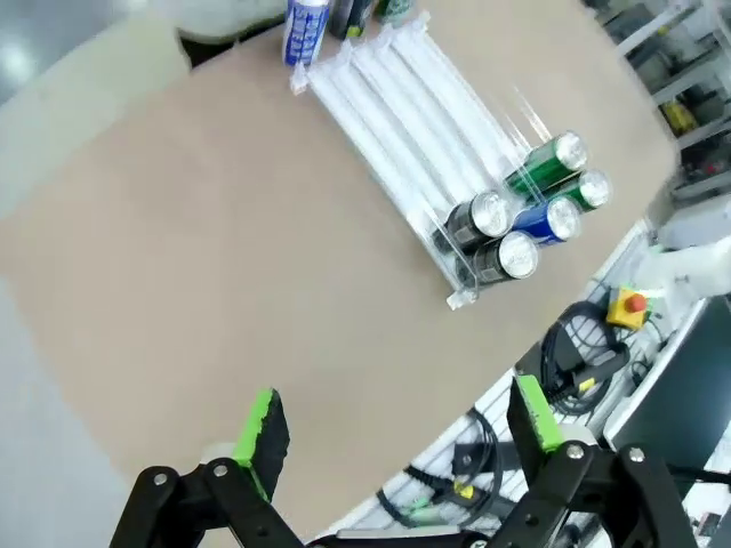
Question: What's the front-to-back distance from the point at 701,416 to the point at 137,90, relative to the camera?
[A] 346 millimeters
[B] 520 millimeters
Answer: [B] 520 millimeters

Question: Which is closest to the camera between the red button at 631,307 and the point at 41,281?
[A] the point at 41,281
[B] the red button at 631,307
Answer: [A] the point at 41,281

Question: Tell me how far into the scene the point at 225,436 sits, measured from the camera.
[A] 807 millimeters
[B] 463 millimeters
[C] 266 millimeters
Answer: [B] 463 millimeters

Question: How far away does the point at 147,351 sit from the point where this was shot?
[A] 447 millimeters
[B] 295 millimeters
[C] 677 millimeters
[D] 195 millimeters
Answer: [A] 447 millimeters

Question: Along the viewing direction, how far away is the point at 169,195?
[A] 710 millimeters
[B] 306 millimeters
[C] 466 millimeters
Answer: [C] 466 millimeters

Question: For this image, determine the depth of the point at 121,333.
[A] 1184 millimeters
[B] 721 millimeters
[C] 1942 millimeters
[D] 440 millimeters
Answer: [D] 440 millimeters

